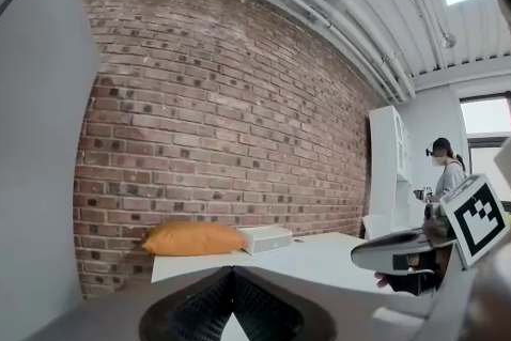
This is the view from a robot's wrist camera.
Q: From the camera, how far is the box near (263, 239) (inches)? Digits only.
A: 26.1
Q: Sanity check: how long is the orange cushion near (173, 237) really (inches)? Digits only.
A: 13.7
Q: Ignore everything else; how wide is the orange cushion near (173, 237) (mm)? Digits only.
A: 118
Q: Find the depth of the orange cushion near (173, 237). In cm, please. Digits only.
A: 52.3
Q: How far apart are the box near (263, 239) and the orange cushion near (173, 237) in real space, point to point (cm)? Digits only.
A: 36.3
